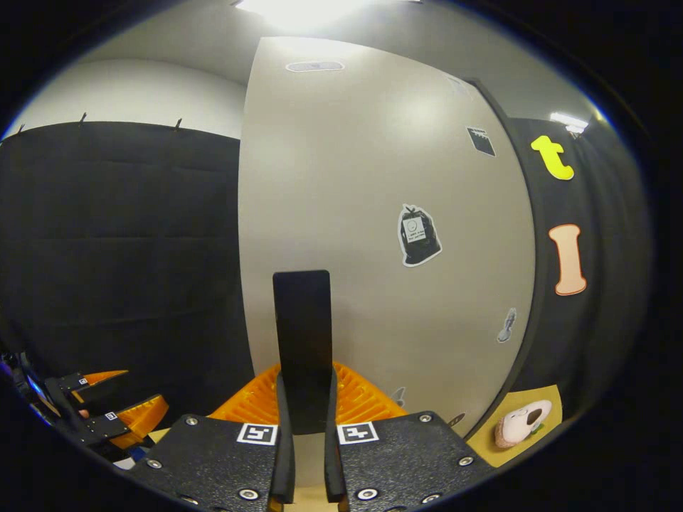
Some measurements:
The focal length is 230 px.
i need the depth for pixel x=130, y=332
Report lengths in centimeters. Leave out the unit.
44.9
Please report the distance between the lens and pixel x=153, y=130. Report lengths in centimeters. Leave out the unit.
53.5
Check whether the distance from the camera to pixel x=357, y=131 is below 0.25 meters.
Yep
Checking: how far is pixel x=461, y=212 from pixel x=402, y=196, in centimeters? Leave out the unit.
4.9
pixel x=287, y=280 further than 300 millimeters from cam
Nope
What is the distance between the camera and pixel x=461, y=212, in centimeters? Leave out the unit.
15.5
